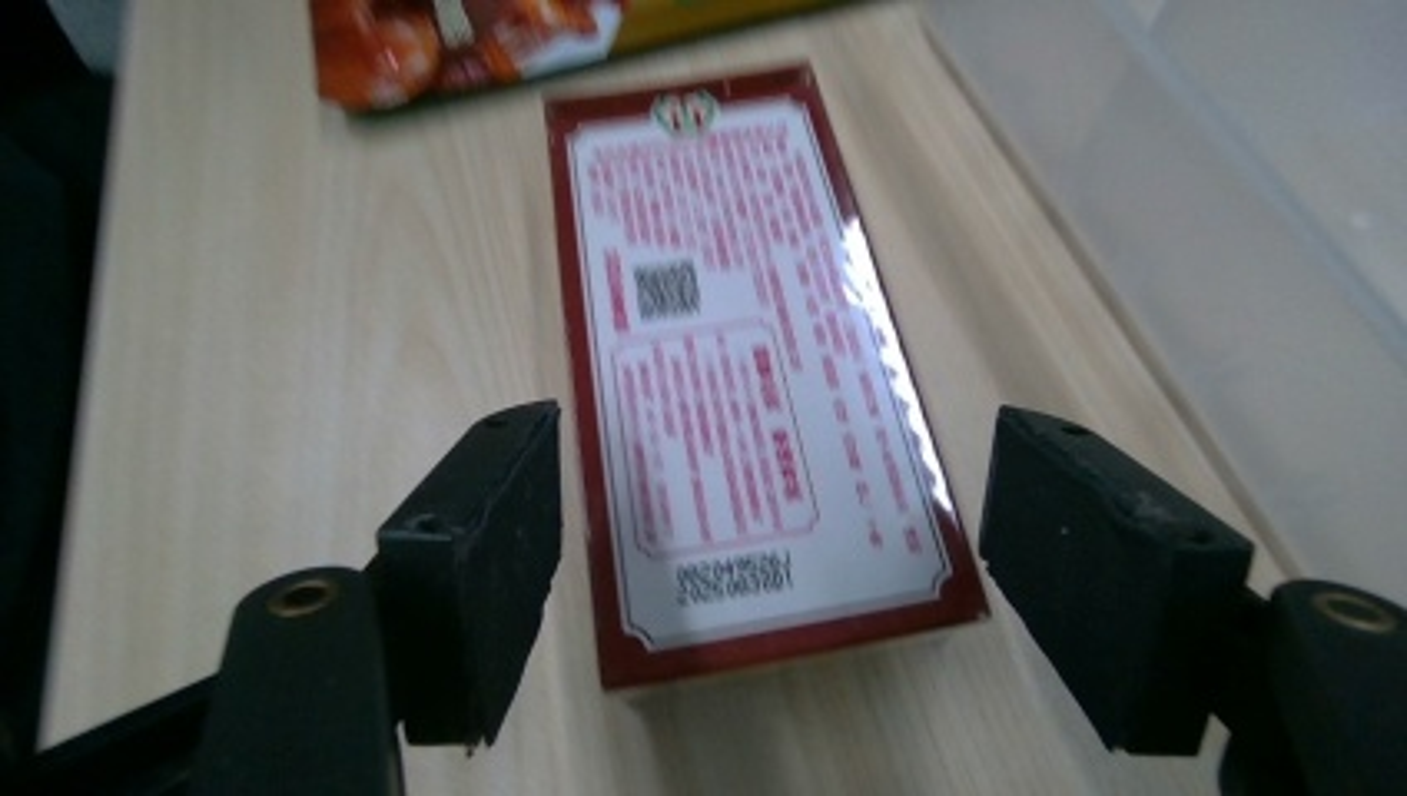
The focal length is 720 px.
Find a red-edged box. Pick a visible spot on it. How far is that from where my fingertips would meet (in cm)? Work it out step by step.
Where the fingertips would meet: at (760, 440), depth ≈ 11.2 cm
Red-edged box: at (778, 552), depth ≈ 11.0 cm
Forward = object depth - fingertip depth = 11.0 - 11.2 = -0.2 cm
Right of the fingertips ≈ 0.3 cm
Down from the fingertips ≈ 1.7 cm
Total distance = √(forward² + right² + down²) = √((-0.2)² + 0.3² + 1.7²) = 1.7 cm
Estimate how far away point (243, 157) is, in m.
0.180
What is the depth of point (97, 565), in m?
0.136
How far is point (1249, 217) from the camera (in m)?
0.111
